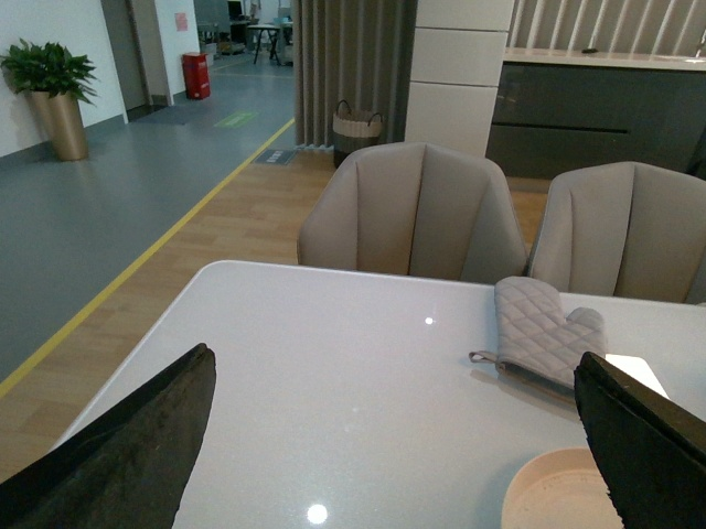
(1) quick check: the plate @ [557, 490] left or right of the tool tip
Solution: right
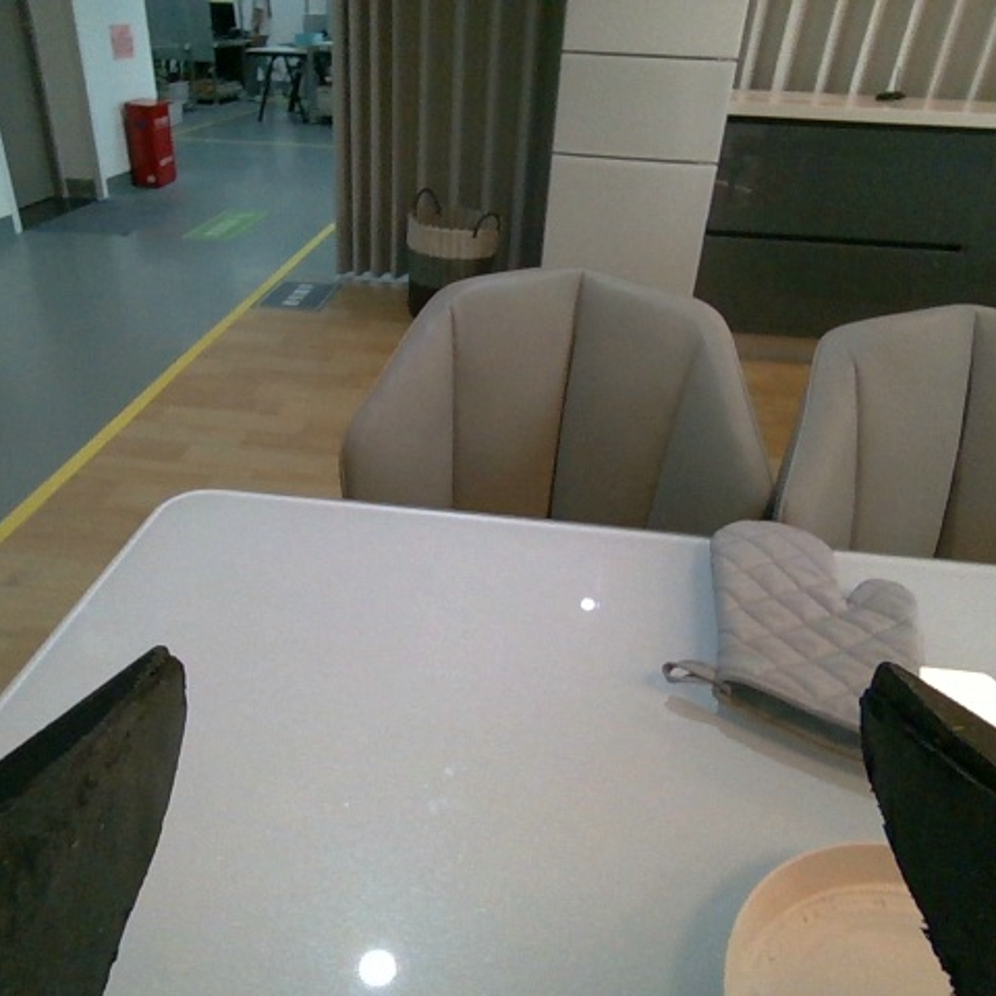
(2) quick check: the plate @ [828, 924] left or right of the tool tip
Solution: right
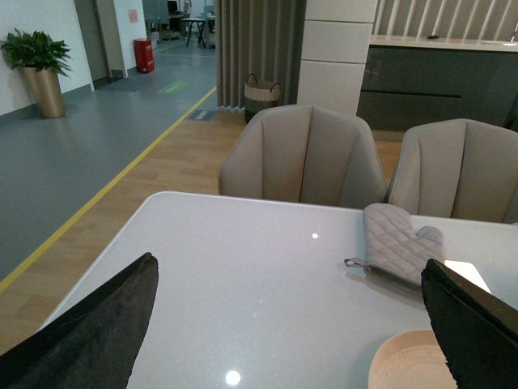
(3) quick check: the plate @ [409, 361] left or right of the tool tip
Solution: right
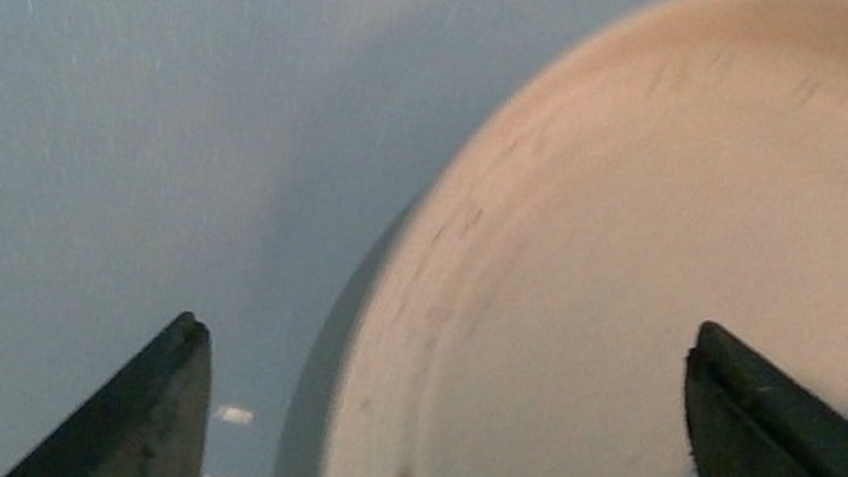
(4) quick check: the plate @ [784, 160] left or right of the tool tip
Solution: right
